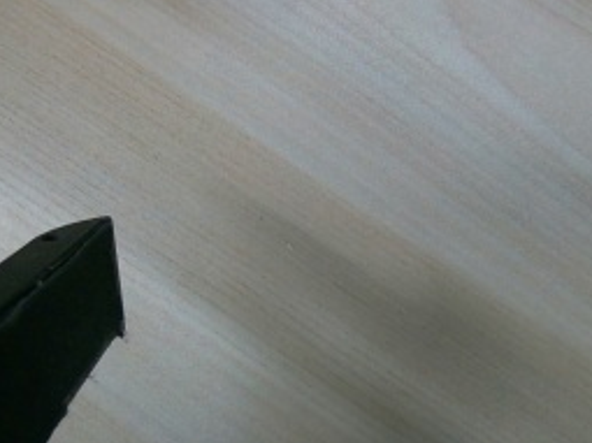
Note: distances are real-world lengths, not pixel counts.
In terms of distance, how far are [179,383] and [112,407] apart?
0.02 m

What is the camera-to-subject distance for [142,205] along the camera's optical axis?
0.449 feet

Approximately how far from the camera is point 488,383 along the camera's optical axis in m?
0.13

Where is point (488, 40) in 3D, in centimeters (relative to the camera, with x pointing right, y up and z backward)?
(5.2, 4.9, -13.3)

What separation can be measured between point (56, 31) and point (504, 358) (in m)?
0.15

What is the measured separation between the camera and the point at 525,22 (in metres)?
0.13

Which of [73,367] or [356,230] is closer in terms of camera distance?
[73,367]

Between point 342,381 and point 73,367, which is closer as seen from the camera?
point 73,367

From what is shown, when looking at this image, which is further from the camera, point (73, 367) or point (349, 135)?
point (349, 135)

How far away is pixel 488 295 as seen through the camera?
131 millimetres

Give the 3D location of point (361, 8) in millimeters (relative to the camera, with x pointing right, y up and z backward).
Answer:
(18, 58, -135)

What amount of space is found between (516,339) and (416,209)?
0.141ft

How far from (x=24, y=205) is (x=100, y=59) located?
45 mm

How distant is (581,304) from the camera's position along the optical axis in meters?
0.13

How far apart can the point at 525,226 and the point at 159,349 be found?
10.2cm

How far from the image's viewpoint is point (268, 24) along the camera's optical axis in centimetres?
13.6

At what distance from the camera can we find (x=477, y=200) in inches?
5.20

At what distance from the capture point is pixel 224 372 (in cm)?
13.5

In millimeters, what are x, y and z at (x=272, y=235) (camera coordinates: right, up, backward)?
(-6, -4, -135)

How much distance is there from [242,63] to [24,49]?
60mm

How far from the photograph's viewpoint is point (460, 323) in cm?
13.2
